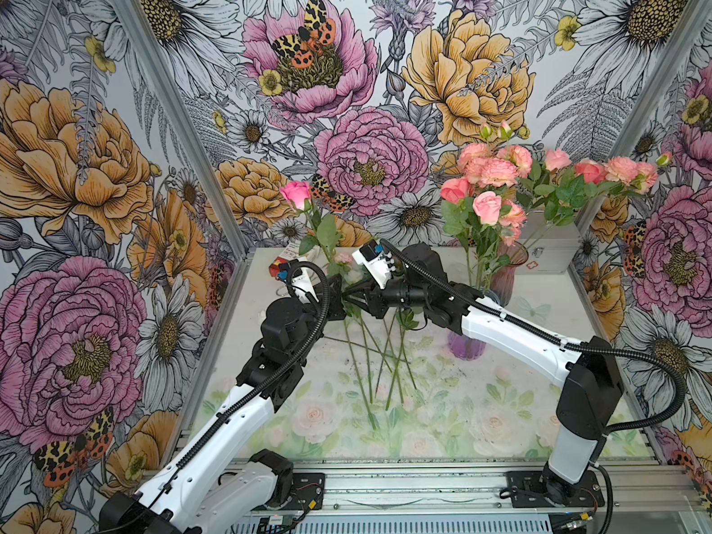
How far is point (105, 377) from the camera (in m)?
0.677
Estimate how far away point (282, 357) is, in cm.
57.0
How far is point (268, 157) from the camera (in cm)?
99.9
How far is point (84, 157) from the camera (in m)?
0.629
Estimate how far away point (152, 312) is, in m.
0.813
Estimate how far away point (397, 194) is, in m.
1.104
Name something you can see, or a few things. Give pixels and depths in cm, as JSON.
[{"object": "dark pink glass vase", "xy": [503, 276], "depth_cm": 98.2}]
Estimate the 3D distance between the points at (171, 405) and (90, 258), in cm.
43.2
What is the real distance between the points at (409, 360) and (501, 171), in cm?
55.2
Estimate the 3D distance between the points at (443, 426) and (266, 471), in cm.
41.9
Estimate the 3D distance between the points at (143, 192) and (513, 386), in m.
1.024
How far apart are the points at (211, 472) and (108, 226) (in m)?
0.542
